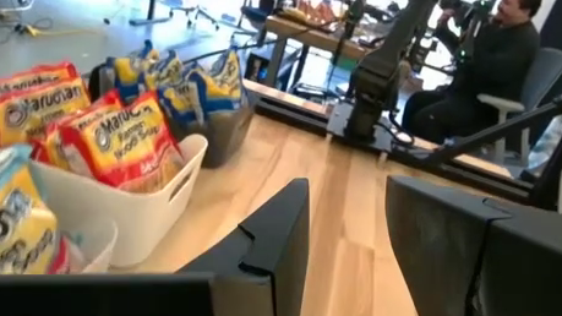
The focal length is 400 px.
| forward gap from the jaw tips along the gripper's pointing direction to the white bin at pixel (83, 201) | 17 centimeters. |
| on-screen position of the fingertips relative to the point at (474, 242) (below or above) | Above. |
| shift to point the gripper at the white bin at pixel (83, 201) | Left: 19 centimeters / down: 11 centimeters. |
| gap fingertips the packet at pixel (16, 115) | 34 centimeters. |
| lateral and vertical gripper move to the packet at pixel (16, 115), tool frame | Left: 26 centimeters / down: 5 centimeters. |
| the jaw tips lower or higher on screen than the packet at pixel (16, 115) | Lower. |
